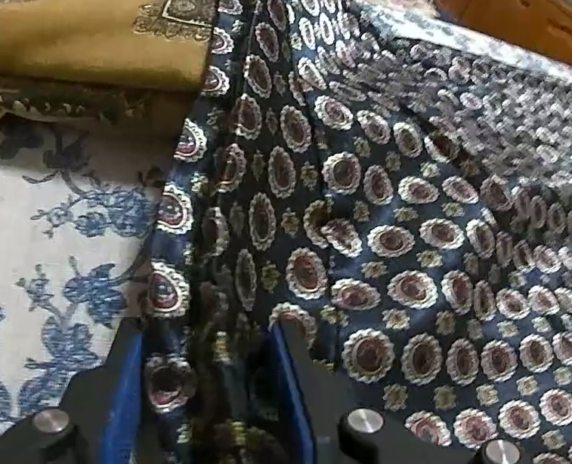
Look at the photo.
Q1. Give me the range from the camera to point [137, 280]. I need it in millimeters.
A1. 134 mm.

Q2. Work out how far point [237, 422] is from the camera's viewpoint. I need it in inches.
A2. 3.9 in.

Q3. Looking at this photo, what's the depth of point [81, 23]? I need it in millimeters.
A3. 143 mm.

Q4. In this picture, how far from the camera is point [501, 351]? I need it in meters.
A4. 0.155 m.

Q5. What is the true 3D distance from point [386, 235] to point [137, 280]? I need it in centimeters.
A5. 8.5 cm.

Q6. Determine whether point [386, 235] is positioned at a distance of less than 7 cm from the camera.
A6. No.

